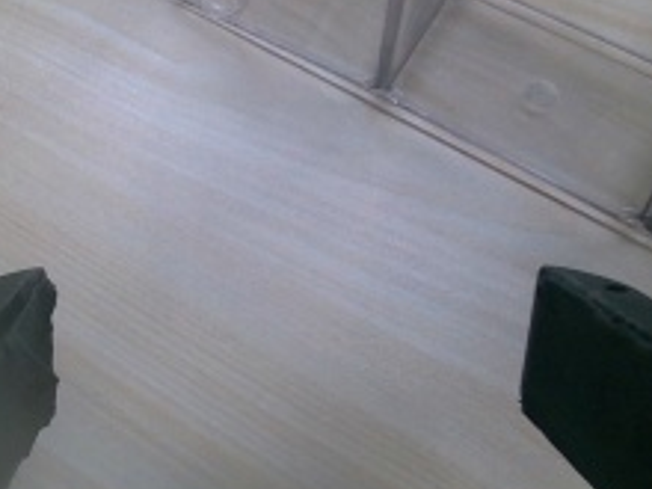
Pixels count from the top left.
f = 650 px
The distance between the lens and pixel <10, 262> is 7.5 inches.
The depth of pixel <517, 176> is 7.6 inches.
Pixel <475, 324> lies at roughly 7.3 inches from the camera.
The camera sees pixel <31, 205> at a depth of 7.7 inches.
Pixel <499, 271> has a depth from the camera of 7.4 inches.
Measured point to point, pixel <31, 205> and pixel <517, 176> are 5.8 inches apart.
